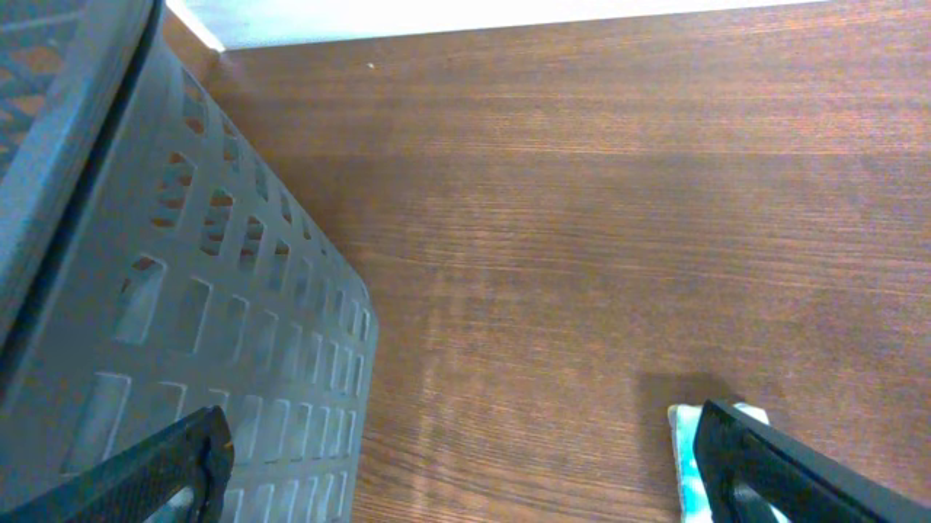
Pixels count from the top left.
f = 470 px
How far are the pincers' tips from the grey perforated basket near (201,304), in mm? 117
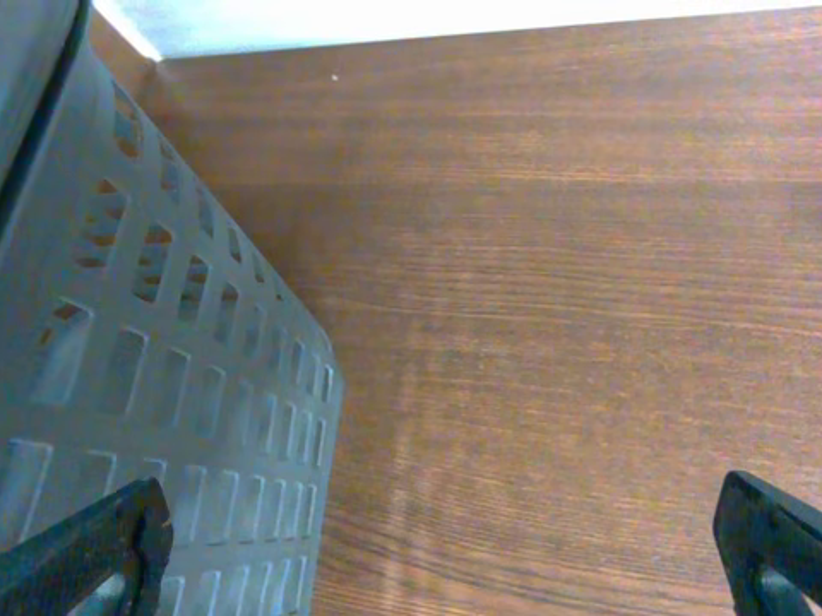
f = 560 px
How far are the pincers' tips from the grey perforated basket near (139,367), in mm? 118
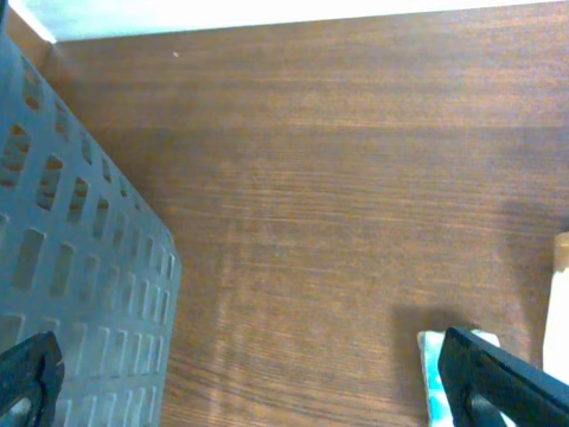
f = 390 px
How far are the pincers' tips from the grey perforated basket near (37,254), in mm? 117
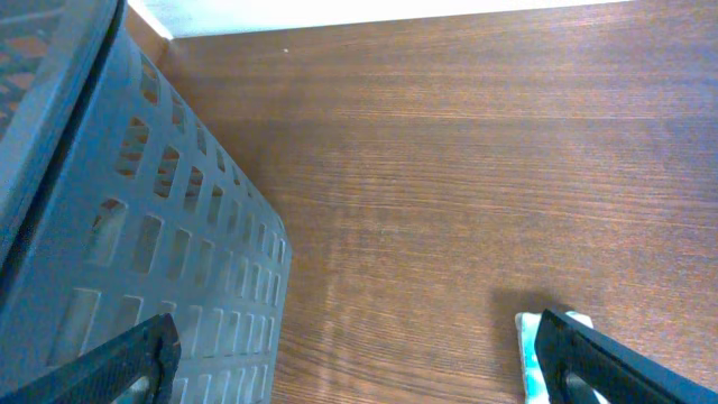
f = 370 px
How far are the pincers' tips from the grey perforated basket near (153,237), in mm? 117
